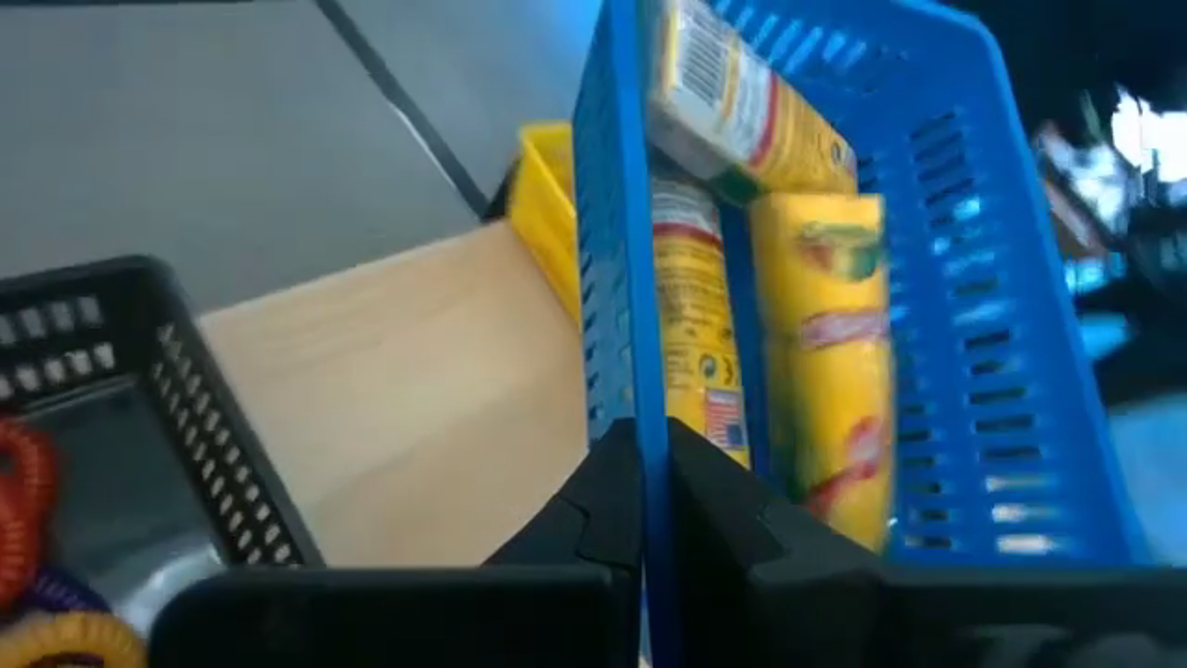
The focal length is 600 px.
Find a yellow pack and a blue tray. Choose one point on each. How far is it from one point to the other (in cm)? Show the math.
Yellow pack: at (813, 231), depth ≈ 14.6 cm
Blue tray: at (1011, 492), depth ≈ 14.7 cm
Difference across the image ≈ 8.2 cm
Depth difference = 14.7 - 14.6 = 0.1 cm
Straight-line distance = √(difference across the image² + depth difference²) = √(8.2² + 0.1²) = 8.2 cm
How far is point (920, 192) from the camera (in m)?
0.178
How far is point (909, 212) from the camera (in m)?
0.181
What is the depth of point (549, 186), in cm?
31.4
